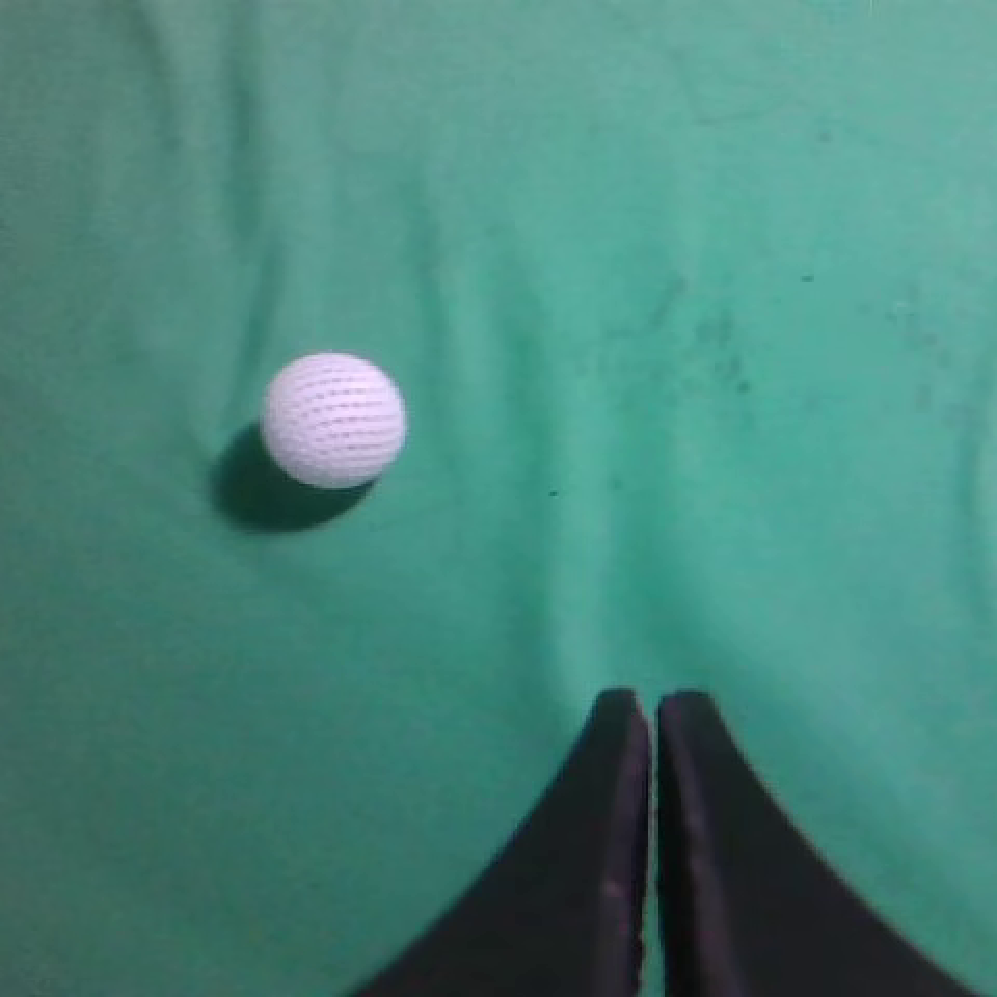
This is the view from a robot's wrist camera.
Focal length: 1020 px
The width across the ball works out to 4.0 cm.
